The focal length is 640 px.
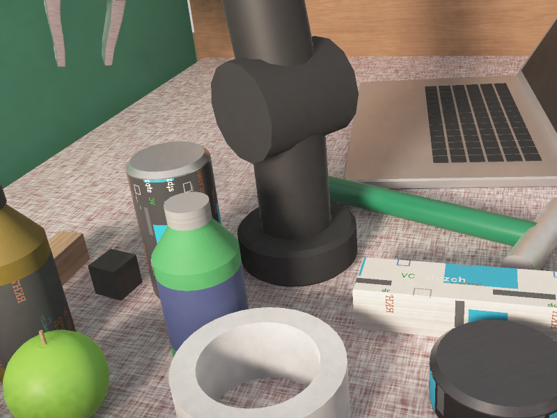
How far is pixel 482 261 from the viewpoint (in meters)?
0.542

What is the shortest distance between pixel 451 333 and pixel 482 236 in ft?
0.567

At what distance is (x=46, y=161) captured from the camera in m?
0.841

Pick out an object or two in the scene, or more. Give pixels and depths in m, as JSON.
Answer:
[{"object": "cube", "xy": [115, 274], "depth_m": 0.531}, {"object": "bottle", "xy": [196, 268], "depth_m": 0.412}, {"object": "laptop", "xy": [460, 129], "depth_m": 0.771}, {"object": "hammer", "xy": [459, 220], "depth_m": 0.569}]

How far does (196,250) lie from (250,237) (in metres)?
0.136

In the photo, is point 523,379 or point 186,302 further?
point 186,302

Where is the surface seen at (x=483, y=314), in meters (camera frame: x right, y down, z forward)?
(0.141, 0.073, 0.442)

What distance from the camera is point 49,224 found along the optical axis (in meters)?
0.681

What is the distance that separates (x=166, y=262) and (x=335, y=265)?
0.549 feet

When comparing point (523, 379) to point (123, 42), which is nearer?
point (523, 379)

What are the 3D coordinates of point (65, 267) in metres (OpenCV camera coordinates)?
(-0.191, 0.052, 0.574)

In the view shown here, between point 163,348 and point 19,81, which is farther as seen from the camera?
point 19,81

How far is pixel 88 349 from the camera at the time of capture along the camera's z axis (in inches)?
16.13

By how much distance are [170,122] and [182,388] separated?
2.008ft

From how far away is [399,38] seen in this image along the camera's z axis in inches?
43.47

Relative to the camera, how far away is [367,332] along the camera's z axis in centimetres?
47.5

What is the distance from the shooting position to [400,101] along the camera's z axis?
0.878 meters

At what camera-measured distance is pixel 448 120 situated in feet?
2.610
